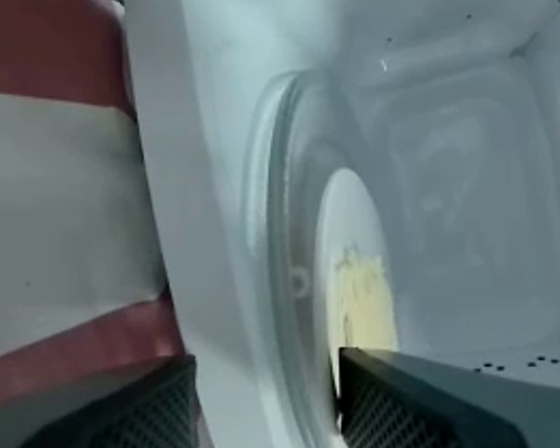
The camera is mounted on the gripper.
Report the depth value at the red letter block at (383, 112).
not visible

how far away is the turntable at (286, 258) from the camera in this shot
11.0 cm

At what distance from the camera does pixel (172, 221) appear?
9.8 cm

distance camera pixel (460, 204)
29.2 cm

